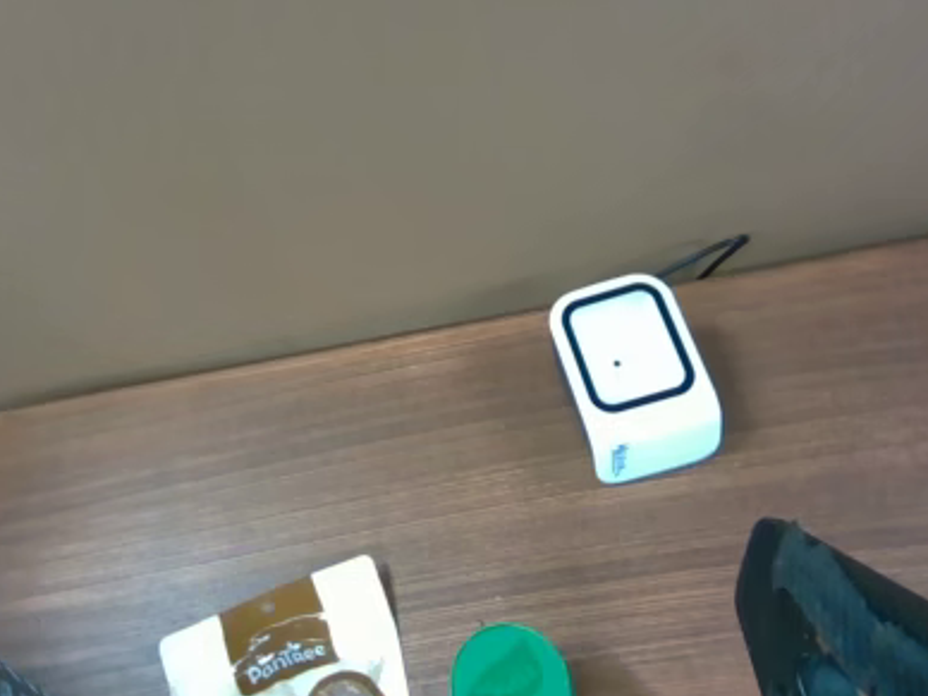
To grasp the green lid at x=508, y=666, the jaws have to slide right.
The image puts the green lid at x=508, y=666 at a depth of 42.9 centimetres.
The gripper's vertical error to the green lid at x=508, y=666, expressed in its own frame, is 30.5 centimetres down.
